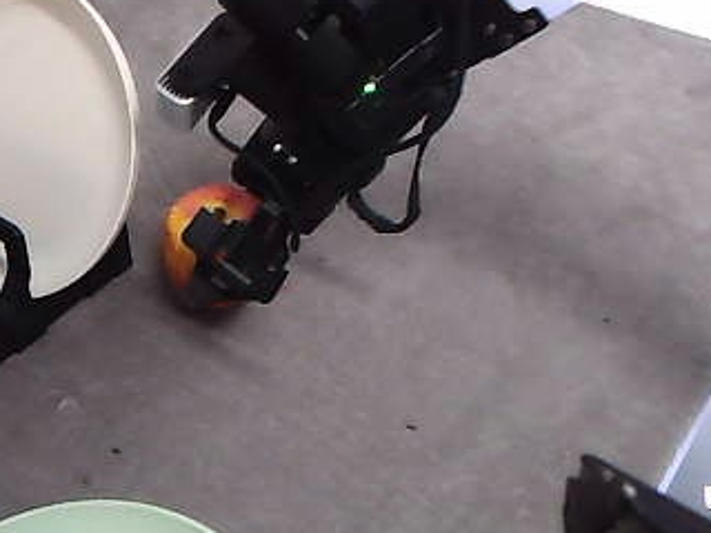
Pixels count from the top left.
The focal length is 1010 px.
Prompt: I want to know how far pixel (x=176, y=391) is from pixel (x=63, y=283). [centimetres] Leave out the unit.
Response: 9.4

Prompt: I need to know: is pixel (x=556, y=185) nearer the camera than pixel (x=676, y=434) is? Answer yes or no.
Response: No.

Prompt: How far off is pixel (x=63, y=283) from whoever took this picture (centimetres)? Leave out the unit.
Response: 58.8

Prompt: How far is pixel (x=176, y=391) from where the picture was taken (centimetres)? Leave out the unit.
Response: 58.0

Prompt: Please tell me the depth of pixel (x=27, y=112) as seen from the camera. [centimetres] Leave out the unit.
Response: 61.7

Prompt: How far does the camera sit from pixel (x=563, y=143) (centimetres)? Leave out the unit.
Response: 76.9

